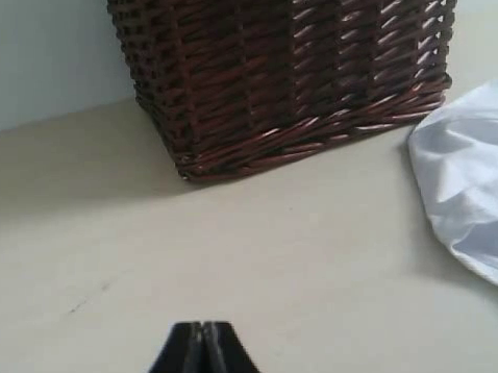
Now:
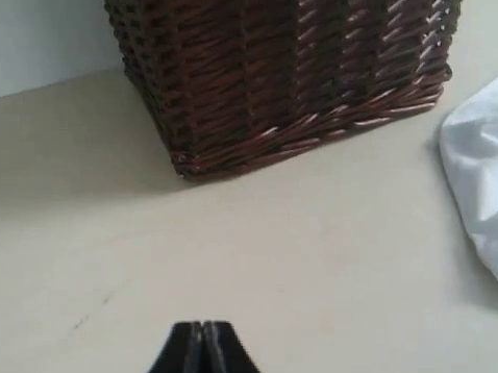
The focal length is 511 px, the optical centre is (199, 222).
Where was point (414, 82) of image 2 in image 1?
[413, 89]
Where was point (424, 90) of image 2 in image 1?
[424, 97]
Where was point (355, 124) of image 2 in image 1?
[357, 129]
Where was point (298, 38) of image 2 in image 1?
[294, 36]
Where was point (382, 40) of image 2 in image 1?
[378, 43]
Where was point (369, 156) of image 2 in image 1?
[372, 159]
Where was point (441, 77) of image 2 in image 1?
[441, 85]
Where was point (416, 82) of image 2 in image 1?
[415, 89]
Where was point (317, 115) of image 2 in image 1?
[318, 118]
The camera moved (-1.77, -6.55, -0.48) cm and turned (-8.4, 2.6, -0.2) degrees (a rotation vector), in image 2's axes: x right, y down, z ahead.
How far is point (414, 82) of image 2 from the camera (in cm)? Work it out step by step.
Same point in image 1: (413, 89)
Lens distortion: small
Without the rotation = (413, 89) rotated by (8.4, -2.6, 0.2) degrees = (397, 9)
Disparity in y = 9 - 82 = -73 px
Pixels from centre = 9 - 222 = -213 px
Depth = (focal length * move down - pixels from centre * move ahead) / disparity = (511 * (-6.55) - (-213) * (-0.48)) / (-73) = (-3347.05 - 102.24) / (-73) = -3449.29 / (-73) = 47.3 cm
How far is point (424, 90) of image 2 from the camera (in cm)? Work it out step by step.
Same point in image 1: (424, 97)
Lens distortion: small
Without the rotation = (424, 97) rotated by (8.4, -2.6, 0.2) degrees = (407, 18)
Disparity in y = 18 - 90 = -72 px
Pixels from centre = 18 - 222 = -204 px
Depth = (focal length * move down - pixels from centre * move ahead) / disparity = (511 * (-6.55) - (-204) * (-0.48)) / (-72) = (-3347.05 - 97.92) / (-72) = -3444.97 / (-72) = 47.8 cm
